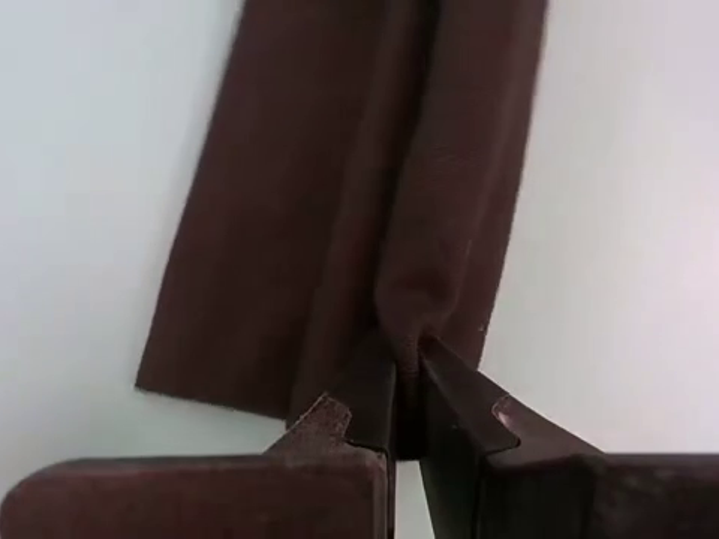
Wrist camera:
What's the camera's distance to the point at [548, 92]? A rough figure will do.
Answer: about 16 cm
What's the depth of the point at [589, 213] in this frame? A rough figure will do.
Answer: about 16 cm
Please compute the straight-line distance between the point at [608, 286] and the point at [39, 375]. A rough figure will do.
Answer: about 16 cm
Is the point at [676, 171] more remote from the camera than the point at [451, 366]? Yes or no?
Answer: yes
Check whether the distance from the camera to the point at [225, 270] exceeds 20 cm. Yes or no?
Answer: no
